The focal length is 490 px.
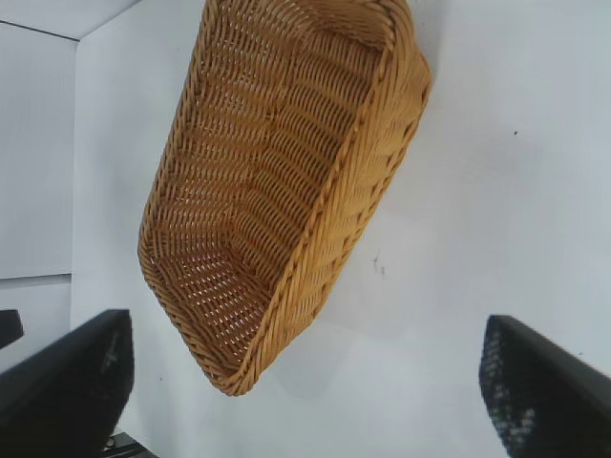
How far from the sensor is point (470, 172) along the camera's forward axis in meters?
0.30

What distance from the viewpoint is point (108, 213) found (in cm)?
62.5

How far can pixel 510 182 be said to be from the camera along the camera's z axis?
0.29 m

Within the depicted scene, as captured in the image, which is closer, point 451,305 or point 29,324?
point 451,305

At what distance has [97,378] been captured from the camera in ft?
0.34

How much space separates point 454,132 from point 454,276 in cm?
9.1

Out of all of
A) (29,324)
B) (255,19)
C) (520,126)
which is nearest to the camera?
(520,126)

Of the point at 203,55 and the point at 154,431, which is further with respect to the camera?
the point at 154,431

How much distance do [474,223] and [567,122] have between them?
75 mm

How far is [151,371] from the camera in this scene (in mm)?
545

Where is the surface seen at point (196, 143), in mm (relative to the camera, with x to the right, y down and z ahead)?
(-88, -59, 385)

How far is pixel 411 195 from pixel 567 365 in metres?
0.24

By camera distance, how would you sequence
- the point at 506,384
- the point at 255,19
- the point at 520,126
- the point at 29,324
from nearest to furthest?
the point at 506,384 < the point at 520,126 < the point at 255,19 < the point at 29,324

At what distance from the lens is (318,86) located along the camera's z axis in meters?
0.39

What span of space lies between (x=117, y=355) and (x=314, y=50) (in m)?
0.33

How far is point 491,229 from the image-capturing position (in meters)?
0.29

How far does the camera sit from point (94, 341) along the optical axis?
10.1 cm

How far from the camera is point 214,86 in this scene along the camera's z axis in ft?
1.24

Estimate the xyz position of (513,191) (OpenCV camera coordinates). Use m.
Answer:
(0.119, -0.016, 0.286)

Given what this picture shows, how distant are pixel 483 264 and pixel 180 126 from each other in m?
0.24

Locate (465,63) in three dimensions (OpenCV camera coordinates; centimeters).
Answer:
(9.9, -9.8, 31.1)

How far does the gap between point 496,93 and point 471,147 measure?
0.113ft

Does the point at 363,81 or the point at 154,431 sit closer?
the point at 363,81
